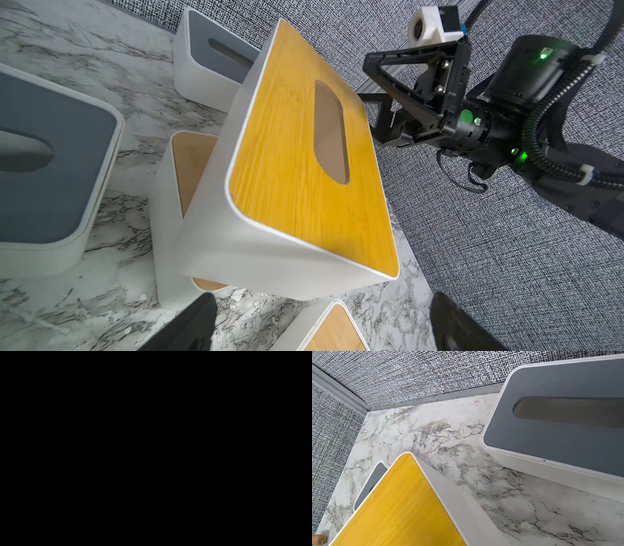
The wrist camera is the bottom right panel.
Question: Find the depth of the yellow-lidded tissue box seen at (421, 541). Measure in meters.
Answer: 0.114

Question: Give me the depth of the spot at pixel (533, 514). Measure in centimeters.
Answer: 27.5

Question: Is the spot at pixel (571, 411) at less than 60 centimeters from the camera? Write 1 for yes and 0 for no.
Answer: 1

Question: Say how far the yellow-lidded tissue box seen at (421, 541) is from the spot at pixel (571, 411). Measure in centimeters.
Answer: 20.6

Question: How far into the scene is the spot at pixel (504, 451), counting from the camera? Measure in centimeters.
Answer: 26.2

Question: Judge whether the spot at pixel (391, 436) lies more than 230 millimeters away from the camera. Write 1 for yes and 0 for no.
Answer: 1

